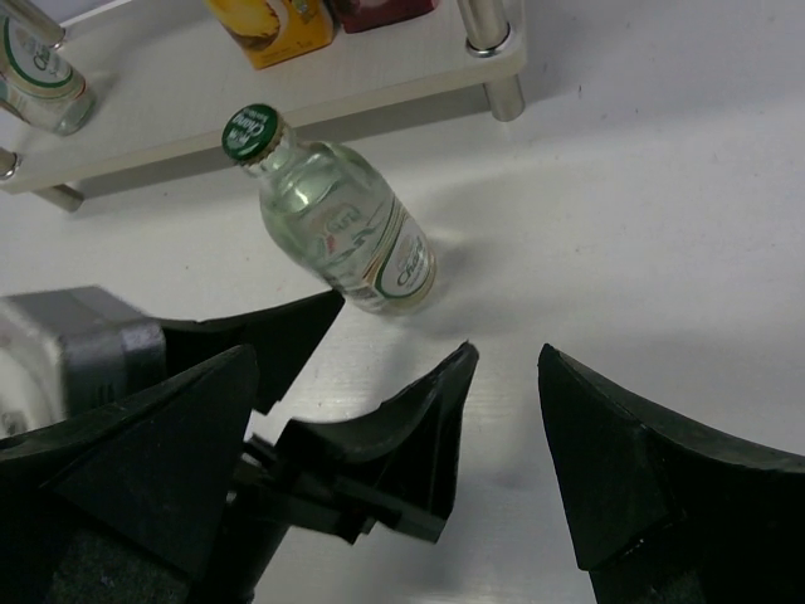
(1) Ignoring left-right and up-down, how far ahead of the fingers along the approach axis is the bottle at pixel [333, 214]?
(A) 3.5 in (B) 1.7 in
Solution: (A) 3.5 in
(2) how much to nudge the hand left or right for the green cap
(A) left 2.3 in (B) right 2.3 in
Solution: (A) left 2.3 in
(3) How far in the gripper's pointing direction does the green cap lie beyond the fingertips?
(A) 15.7 in (B) 3.7 in (C) 7.7 in
Solution: (B) 3.7 in
(4) Tell me the sideways distance I'd have to cover to line up with the bottle at pixel [333, 214].
(A) right 1.2 in (B) left 1.2 in
Solution: (B) left 1.2 in
